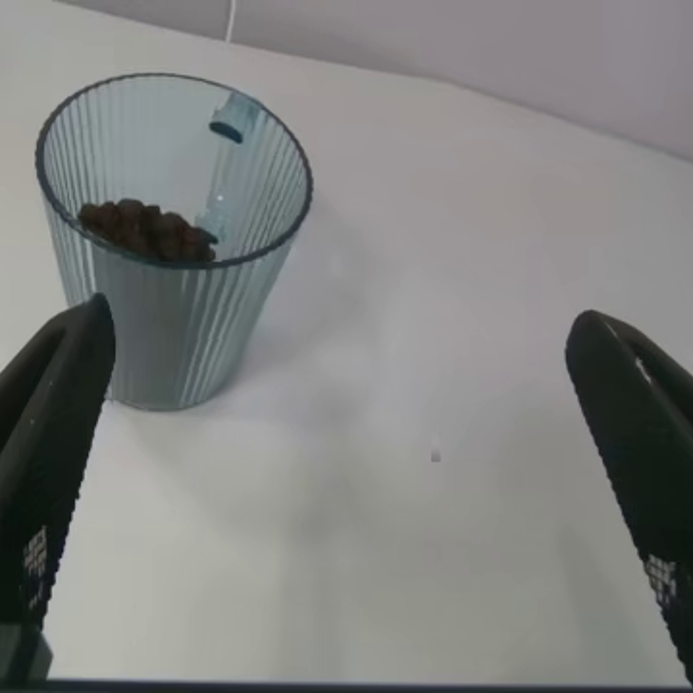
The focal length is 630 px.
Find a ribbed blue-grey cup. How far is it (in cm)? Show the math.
Location: (164, 141)
Edges: (151, 73), (222, 385)
Size in pixels = sqrt((222 - 151)^2 + (385 - 73)^2) = 320 px
Physical size: about 12.2 cm
Distance = focal length * physical size / size in pixels = 630 * 12.2 / 320 = 24.0 cm
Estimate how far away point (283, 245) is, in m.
0.196
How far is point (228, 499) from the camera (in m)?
0.251
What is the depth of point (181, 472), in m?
0.252
